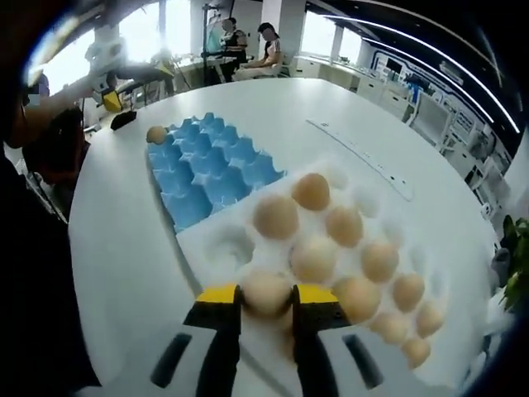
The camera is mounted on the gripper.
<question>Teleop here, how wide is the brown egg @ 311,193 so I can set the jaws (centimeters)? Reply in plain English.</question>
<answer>The width of the brown egg @ 311,193 is 4.0 centimetres.</answer>
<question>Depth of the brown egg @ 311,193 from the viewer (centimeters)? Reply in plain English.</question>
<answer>The z-distance from the camera to the brown egg @ 311,193 is 17.3 centimetres.</answer>
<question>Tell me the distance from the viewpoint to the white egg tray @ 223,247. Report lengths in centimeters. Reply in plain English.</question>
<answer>Measured from the camera, the white egg tray @ 223,247 is 14.6 centimetres away.</answer>
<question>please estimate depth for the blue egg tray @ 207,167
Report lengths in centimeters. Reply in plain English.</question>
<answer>Seen from the camera, the blue egg tray @ 207,167 lies at a depth of 21.8 centimetres.</answer>
